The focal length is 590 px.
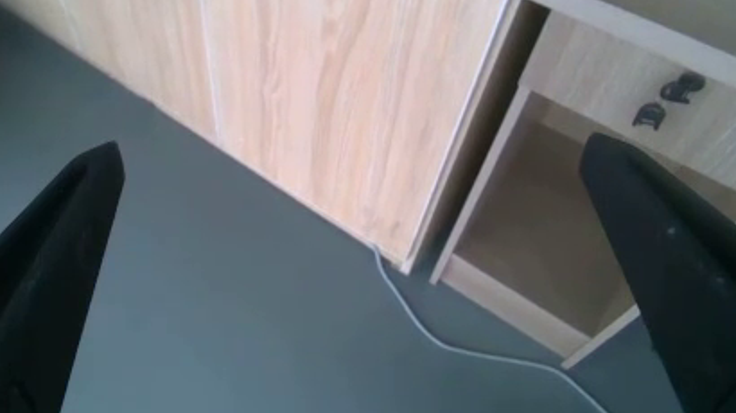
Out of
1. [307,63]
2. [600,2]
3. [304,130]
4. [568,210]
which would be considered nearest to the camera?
[600,2]

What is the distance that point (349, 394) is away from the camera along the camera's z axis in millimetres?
968

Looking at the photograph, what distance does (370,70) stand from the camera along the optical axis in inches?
29.34

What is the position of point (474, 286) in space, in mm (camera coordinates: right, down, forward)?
(181, 137, 1046)

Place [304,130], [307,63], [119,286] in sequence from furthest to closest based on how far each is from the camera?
1. [119,286]
2. [304,130]
3. [307,63]

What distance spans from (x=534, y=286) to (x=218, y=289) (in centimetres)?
52.3

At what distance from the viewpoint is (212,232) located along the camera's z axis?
3.532 ft

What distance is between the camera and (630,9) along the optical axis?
540mm

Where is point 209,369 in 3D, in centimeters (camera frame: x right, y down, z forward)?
(-25.3, 26.3, 94.6)

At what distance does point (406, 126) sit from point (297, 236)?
0.401 m

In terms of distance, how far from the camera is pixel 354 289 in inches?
41.88

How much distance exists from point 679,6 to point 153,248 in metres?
0.854

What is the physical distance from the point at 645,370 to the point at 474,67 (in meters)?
0.691

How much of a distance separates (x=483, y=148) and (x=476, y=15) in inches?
10.46

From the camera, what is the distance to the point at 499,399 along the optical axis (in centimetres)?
101.2

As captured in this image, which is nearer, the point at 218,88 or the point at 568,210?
the point at 218,88

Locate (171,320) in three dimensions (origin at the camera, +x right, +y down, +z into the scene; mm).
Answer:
(-327, 193, 976)

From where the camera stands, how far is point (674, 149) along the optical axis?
0.629 metres

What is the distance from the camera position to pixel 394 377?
3.269 feet

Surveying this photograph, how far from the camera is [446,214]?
3.144 ft

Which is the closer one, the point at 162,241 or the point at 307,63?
the point at 307,63

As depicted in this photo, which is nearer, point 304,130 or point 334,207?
point 304,130

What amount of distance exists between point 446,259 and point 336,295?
0.200m
